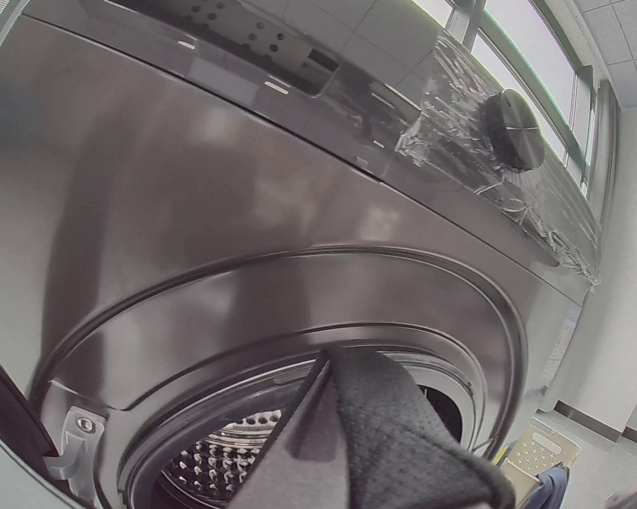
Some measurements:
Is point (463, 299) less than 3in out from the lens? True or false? False.
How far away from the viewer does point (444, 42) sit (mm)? 125mm.
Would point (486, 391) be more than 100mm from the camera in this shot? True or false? True.
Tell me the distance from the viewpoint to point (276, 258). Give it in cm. It's about 12.8cm away.
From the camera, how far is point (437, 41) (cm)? Looks like 12.1cm.
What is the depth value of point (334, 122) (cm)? Roughly 11.5cm.
